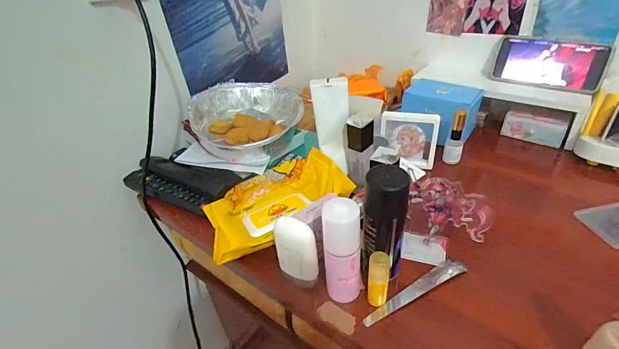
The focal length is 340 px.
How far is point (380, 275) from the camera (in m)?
0.356
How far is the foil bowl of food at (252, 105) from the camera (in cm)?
58.5
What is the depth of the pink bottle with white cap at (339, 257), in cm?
35.7
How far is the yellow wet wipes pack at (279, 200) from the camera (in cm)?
48.2
